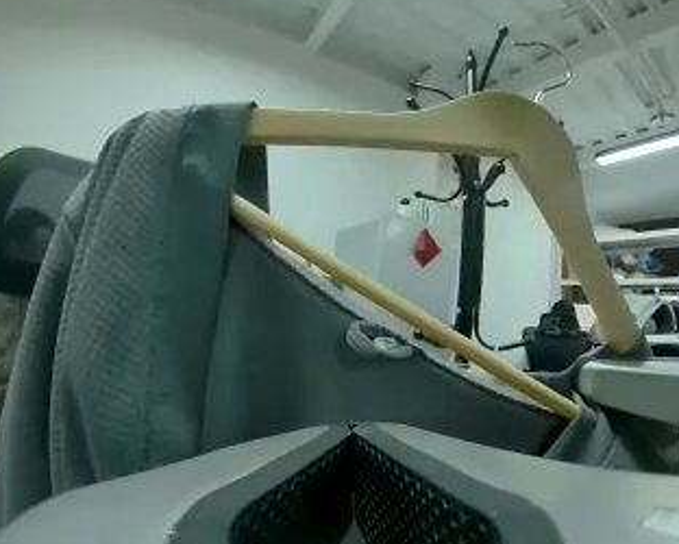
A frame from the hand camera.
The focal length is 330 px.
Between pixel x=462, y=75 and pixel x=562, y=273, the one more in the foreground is pixel x=462, y=75.
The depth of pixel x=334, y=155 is 2.0 metres.
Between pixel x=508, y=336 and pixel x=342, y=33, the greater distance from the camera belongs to pixel x=508, y=336.
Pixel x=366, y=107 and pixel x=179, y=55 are 1.2 metres apart.
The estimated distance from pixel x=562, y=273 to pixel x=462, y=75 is 2.2 metres.
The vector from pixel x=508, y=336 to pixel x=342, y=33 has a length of 2.6 metres.
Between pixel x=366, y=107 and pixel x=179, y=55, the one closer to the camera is pixel x=179, y=55.
